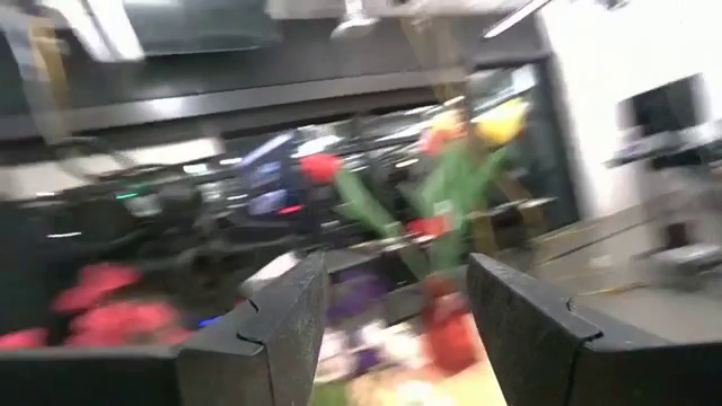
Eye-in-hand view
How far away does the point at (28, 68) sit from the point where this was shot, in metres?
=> 2.683
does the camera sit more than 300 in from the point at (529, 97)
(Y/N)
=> N
